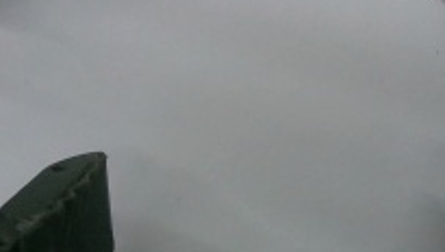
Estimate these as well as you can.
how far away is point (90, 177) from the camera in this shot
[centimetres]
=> Point (90, 177) sits about 8.2 centimetres away.
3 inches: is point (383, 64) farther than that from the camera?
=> yes
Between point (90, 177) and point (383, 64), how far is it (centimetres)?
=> About 8.2 centimetres apart.
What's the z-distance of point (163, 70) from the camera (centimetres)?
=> The camera is 12.9 centimetres from point (163, 70).
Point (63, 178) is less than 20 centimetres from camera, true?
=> yes
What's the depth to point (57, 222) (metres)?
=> 0.071 metres or so.
